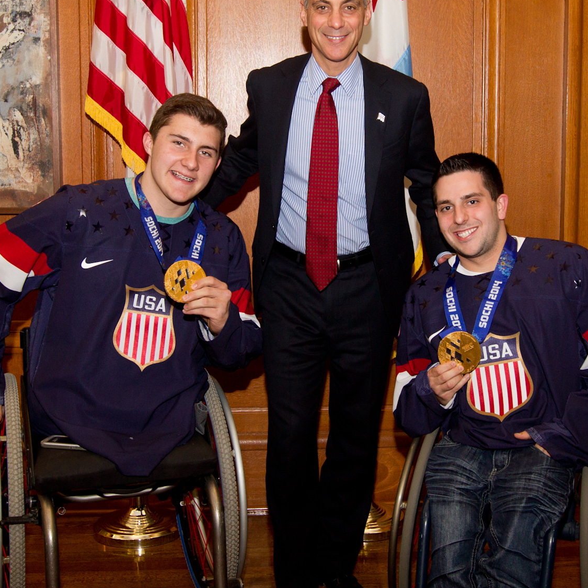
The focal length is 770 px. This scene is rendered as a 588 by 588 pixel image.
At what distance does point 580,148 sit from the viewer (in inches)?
137

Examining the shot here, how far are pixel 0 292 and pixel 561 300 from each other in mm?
1545

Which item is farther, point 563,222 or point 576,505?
point 563,222

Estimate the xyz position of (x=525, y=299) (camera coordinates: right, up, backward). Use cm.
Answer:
(63, -1, -211)

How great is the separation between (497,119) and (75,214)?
2001 millimetres

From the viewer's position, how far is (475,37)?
131 inches

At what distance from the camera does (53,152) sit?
128 inches

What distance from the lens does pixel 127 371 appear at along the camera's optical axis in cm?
220

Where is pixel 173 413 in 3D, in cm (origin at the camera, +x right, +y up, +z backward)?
(-35, -34, -223)

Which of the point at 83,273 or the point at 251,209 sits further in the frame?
the point at 251,209

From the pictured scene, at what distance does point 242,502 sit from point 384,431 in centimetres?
149

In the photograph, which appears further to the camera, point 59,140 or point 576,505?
point 59,140

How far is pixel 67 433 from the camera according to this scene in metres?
2.11

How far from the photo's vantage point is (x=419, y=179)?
2511 mm

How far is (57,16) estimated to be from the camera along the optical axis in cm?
318

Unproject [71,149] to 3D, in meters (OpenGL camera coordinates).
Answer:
(-0.96, 0.62, -3.27)

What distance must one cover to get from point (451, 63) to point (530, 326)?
1.67 metres

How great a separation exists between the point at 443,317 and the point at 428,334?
7 cm

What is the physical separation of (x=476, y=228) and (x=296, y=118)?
683 mm

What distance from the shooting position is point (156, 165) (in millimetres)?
2266

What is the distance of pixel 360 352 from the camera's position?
96.9 inches
